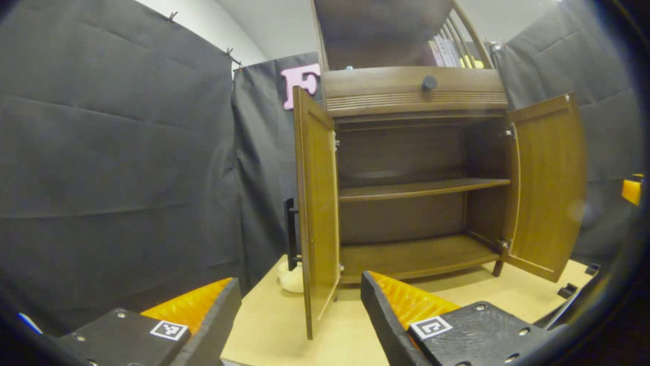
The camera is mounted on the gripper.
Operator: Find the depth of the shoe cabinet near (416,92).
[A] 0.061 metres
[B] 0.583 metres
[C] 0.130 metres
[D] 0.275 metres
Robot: B
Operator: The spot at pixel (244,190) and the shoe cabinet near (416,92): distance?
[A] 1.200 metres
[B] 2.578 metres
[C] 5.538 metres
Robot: A
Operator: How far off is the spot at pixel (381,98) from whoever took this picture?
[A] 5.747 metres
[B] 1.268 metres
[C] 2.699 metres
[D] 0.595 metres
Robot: D
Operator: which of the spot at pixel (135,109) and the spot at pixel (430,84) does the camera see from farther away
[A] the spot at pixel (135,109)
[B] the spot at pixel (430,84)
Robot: A
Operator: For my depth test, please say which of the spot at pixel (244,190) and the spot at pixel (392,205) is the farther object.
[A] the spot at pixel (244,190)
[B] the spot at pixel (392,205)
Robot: A
